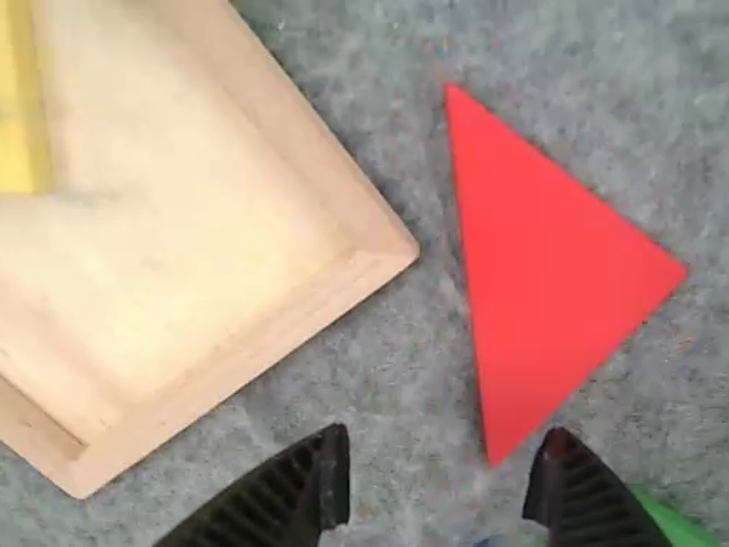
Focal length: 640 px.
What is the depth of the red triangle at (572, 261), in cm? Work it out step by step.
Actual span ≈ 4.5 cm
Edge pixels: (465, 274), (665, 250)
Span in pixels = √((665 - 465)² + (274 - 250)²) = 201 px
Distance from the camera = focal length · actual span / span in pixels = 640 · 4.5 / 201 = 14.3 cm
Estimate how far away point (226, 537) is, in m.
0.09
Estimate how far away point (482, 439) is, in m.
0.18
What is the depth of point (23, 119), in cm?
13.2
